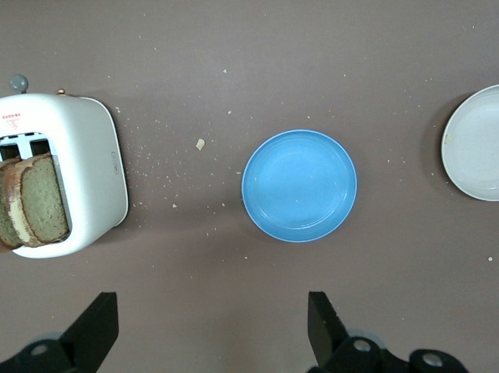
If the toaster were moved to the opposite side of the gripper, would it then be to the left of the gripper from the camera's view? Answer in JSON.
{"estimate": "no"}
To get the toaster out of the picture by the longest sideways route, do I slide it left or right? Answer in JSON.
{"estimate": "right"}
